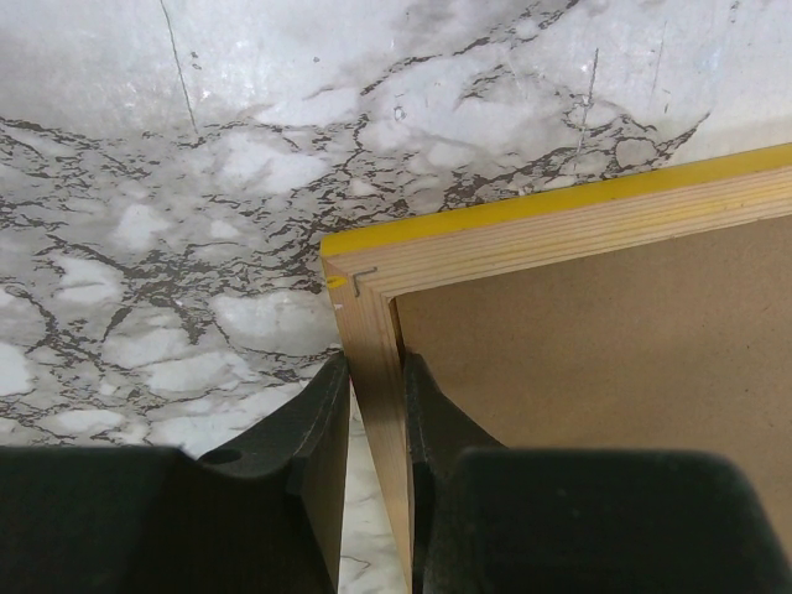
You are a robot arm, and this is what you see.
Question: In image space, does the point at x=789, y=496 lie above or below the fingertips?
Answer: Below

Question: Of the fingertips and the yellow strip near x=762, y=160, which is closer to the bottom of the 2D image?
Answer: The fingertips

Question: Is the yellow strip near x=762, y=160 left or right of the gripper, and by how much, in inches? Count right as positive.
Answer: 4.4

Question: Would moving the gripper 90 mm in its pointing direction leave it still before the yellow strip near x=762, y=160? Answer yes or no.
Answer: No

